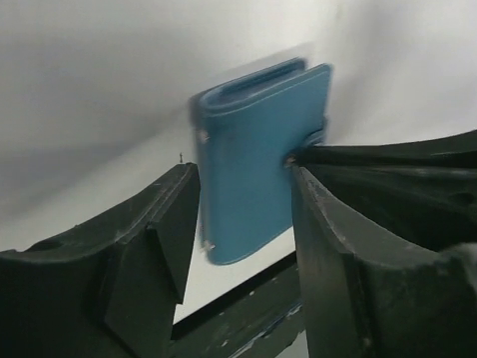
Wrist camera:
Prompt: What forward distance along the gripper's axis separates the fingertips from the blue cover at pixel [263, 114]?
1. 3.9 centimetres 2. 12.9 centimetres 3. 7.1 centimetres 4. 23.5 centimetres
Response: 1

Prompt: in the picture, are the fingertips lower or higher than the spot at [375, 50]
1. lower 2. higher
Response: 1

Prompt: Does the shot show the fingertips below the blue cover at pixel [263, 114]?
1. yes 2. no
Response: 1

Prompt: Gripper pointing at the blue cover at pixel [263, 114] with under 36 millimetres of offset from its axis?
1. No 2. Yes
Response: 2

